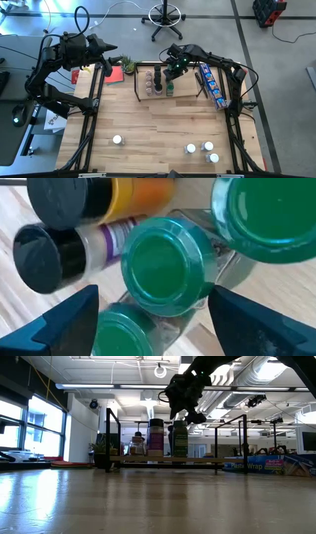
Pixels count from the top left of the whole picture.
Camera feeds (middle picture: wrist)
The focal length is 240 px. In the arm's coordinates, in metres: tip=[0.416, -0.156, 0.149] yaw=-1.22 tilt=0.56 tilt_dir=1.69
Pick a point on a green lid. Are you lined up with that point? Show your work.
Green lid: at (166, 267)
Spot straight below the gripper: (155, 294)
Offset right in the image ≈ 0.007 m
Offset up in the image ≈ 0.014 m
Image right, in the arm's axes = (cos(yaw), sin(yaw)) = (cos(-1.22), sin(-1.22)) = (0.344, -0.939)
Image up, in the arm's axes = (-sin(yaw), cos(yaw)) = (0.939, 0.344)
Move = offset right × image right + offset up × image up = 0.007 × (0.344, -0.939) + 0.014 × (0.939, 0.344) = (0.016, -0.002) m
New position = tip + move = (0.416, -0.156) + (0.016, -0.002) = (0.432, -0.158) m
Length of the move = √(0.016² + (-0.002)²) = 0.016 m
Lined up (within 0.02 m)? 0.016 < 0.02, so yes
